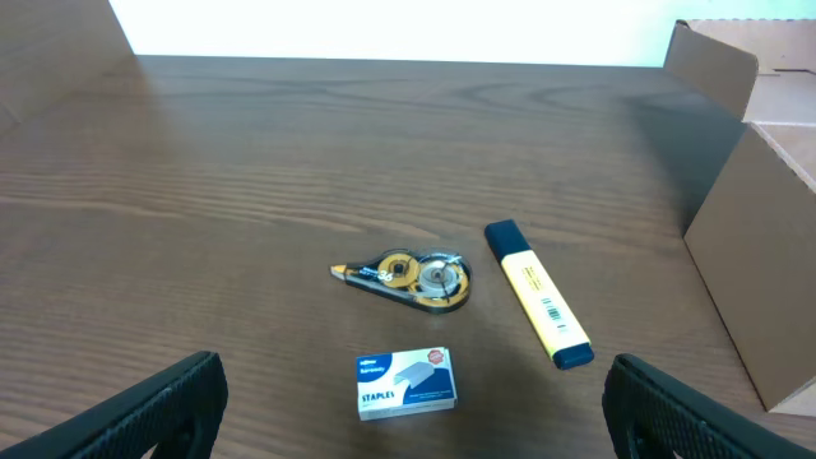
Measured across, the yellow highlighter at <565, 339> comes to 2.4 cm.
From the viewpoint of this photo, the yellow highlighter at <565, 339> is 23.9 cm away.
